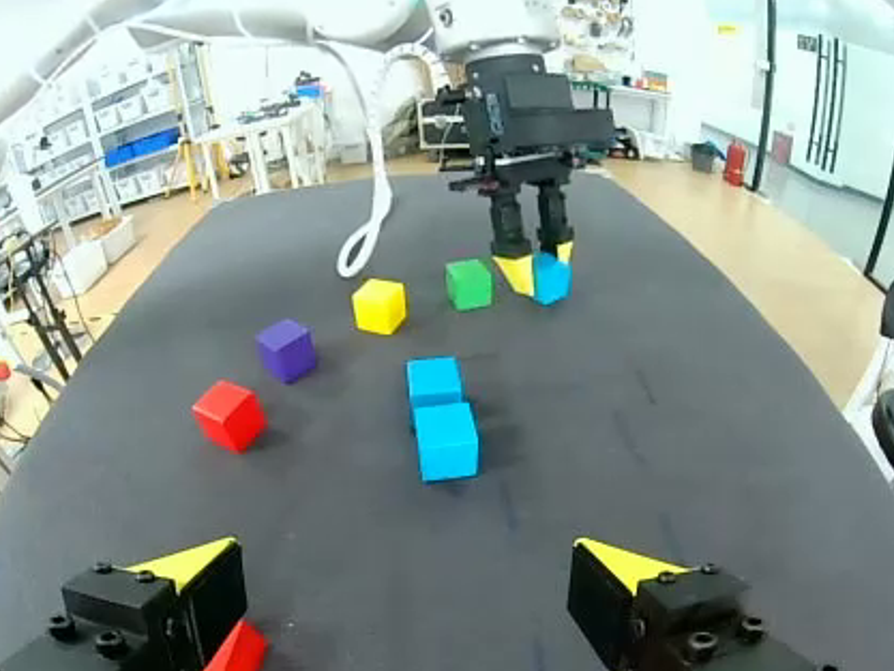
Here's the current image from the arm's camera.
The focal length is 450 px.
the red block at pixel (230, 419) or the yellow cube at pixel (378, 305) nearer to camera
Answer: The closer one is the red block.
Let's figure out how wide the blue block at pixel (444, 429) is. Report lengths in millimeters.
Answer: I'd say 30 mm.
Who is nearer to the camera, the green cube at pixel (468, 275) or the blue block at pixel (444, 429)?
Answer: The nearer one is the blue block.
